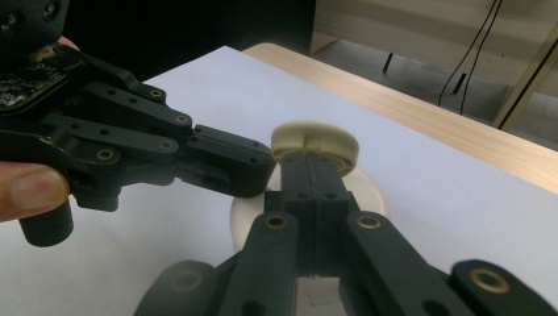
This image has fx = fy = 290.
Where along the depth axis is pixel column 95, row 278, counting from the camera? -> 0.230 m
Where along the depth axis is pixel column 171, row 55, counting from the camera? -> 0.920 m
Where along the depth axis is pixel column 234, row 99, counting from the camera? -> 0.412 m
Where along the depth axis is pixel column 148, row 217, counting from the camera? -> 0.270 m
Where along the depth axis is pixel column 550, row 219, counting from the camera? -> 0.255 m
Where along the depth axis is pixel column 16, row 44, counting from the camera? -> 0.101 m
